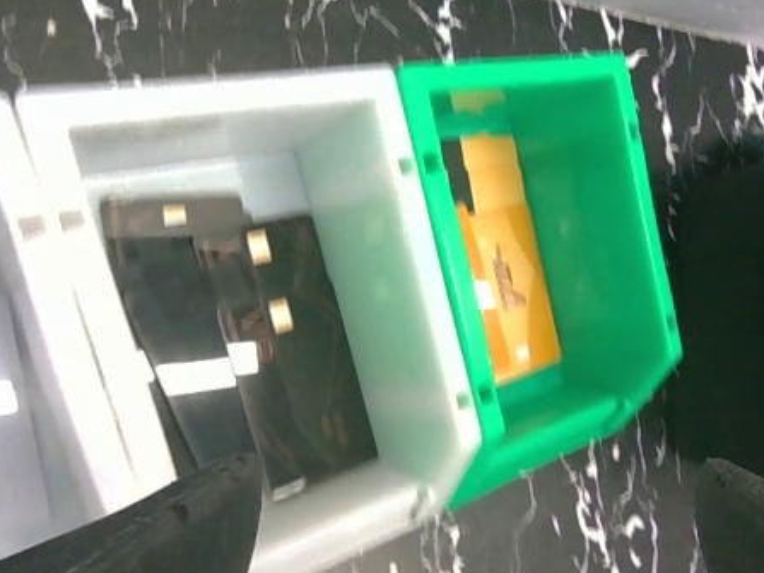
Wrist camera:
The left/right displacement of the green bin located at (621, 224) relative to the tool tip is 66 mm to the right.
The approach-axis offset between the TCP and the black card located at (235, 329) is 128 mm.
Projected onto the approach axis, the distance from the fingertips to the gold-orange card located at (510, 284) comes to 203 mm.
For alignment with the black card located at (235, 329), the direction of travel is left.
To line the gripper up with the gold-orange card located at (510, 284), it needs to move 15 mm to the right.
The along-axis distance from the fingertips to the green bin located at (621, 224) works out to 198 mm.
